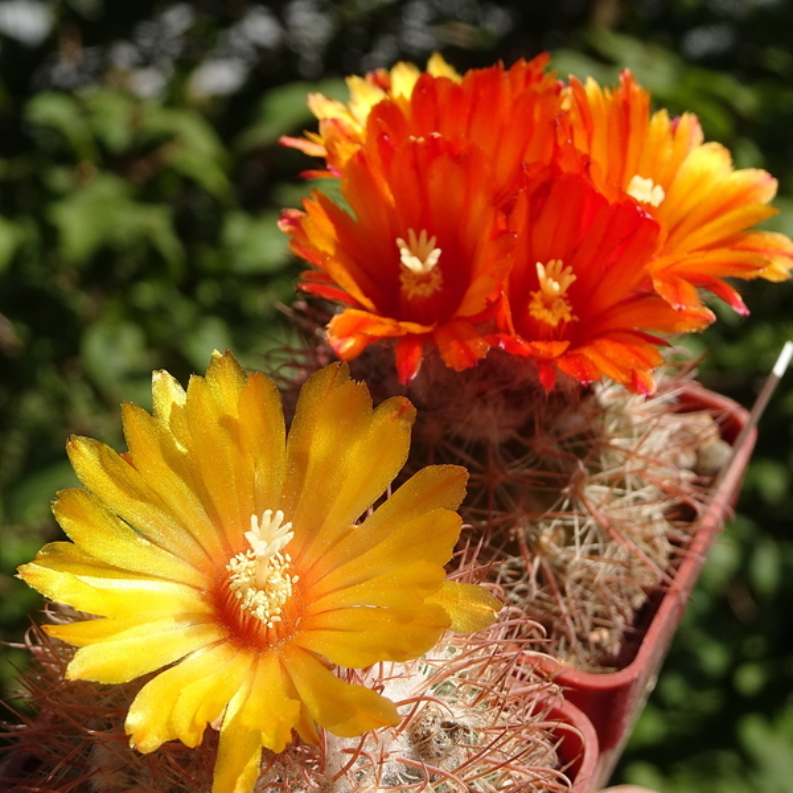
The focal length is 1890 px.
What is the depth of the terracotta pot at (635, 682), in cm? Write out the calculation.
Edge pixels: (749, 434), (591, 792)
True size ≈ 5.2 cm
Apparent size = √((749 - 591)² + (792 - 434)²) = 391 px
Distance = focal length · true size / apparent size = 1890 · 5.2 / 391 = 25.1 cm
